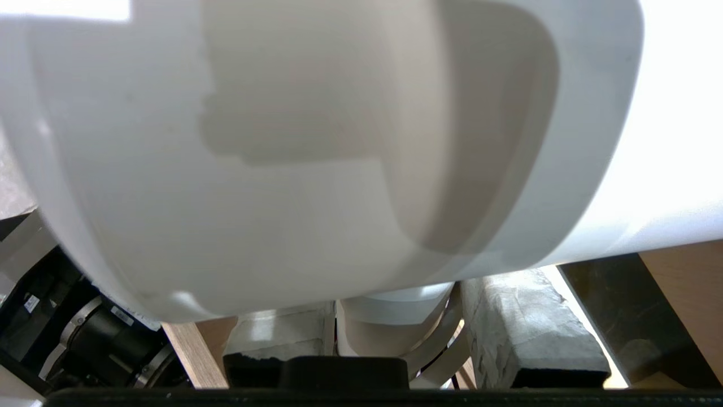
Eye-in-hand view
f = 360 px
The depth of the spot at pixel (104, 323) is 55.1 centimetres.
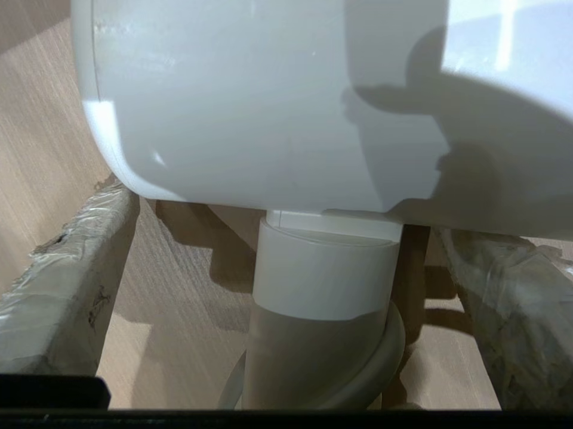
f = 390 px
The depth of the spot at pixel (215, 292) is 15.1 centimetres.
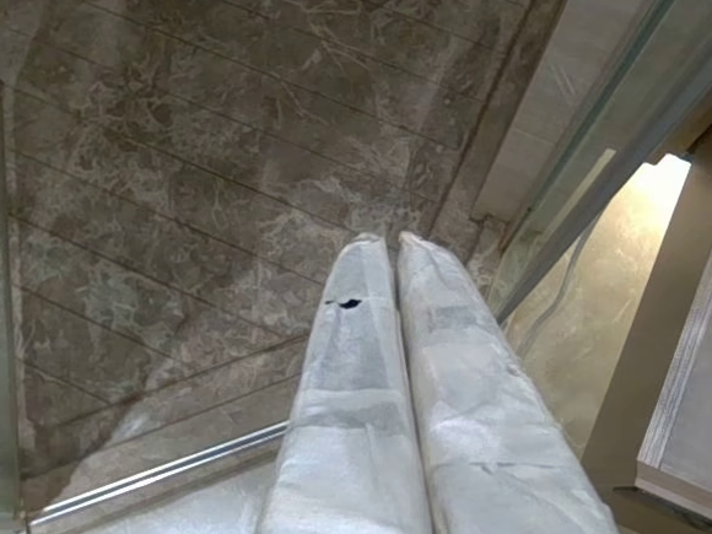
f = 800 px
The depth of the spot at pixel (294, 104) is 93.8 centimetres.
